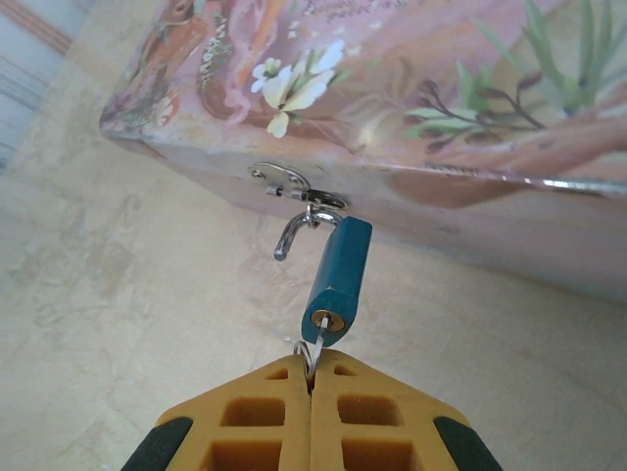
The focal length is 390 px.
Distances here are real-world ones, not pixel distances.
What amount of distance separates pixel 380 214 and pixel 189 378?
152 millimetres

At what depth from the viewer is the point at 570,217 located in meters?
0.072

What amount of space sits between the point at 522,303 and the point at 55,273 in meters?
0.377

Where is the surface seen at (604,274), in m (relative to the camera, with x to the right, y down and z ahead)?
(0.076, 0.011, 0.099)

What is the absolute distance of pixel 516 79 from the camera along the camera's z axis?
73 mm

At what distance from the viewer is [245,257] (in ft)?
0.722

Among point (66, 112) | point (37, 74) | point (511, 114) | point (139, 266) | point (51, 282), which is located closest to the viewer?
point (511, 114)

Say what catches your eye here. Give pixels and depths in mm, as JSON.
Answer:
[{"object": "padlock", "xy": [338, 270], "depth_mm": 87}, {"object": "key", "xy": [319, 340], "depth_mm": 86}, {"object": "tin", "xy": [411, 89], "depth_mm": 86}]

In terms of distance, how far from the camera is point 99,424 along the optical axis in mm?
241

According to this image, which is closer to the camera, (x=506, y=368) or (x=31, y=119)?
(x=506, y=368)

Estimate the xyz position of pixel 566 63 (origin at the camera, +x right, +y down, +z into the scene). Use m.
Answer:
(0.046, -0.031, 0.069)

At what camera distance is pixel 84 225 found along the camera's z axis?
351 mm

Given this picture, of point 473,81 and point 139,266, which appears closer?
point 473,81

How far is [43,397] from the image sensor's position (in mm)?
287

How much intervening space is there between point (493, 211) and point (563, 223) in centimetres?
1.3

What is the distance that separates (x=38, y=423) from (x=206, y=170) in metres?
0.260

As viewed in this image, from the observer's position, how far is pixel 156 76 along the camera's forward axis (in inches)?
6.65

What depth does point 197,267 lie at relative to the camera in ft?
0.790
